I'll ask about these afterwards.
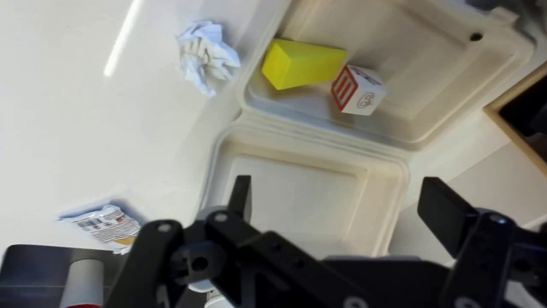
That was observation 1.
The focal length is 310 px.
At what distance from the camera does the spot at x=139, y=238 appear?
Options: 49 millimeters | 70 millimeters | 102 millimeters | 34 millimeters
102 millimeters
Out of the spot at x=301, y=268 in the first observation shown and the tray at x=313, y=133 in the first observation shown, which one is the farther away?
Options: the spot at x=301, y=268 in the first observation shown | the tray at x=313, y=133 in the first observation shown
the tray at x=313, y=133 in the first observation shown
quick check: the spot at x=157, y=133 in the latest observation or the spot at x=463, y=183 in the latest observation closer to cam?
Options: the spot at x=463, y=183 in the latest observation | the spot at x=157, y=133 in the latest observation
the spot at x=157, y=133 in the latest observation
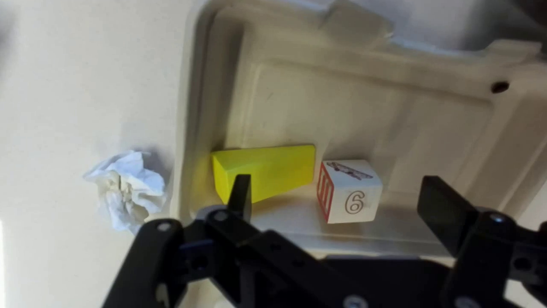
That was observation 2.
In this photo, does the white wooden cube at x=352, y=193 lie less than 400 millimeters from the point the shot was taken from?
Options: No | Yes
Yes
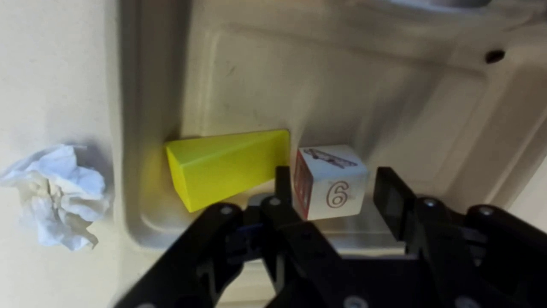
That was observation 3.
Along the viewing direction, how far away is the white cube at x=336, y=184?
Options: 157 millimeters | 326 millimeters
157 millimeters
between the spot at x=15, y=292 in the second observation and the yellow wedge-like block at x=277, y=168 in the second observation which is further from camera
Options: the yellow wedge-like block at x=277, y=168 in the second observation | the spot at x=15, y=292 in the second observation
the spot at x=15, y=292 in the second observation
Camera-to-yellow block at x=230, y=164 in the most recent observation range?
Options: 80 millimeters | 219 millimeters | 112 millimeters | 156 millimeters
156 millimeters
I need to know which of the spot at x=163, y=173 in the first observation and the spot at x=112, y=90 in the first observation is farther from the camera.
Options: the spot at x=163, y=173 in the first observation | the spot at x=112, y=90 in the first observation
the spot at x=163, y=173 in the first observation
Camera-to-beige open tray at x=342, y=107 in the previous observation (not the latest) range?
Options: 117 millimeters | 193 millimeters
193 millimeters
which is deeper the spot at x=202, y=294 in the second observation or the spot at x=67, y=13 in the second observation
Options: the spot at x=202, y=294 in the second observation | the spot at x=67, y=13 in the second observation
the spot at x=202, y=294 in the second observation
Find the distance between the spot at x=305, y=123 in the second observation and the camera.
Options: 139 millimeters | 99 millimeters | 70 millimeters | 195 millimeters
195 millimeters
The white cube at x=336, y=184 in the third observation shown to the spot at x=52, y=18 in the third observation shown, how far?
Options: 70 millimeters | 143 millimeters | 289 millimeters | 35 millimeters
143 millimeters
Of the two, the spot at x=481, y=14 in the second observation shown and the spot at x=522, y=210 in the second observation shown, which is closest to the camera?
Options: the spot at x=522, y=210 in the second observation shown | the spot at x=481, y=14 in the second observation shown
the spot at x=481, y=14 in the second observation shown
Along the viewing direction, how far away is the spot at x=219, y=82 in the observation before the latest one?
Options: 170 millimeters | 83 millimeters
170 millimeters
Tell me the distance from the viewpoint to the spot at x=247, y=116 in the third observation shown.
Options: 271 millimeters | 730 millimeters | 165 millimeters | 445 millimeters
165 millimeters
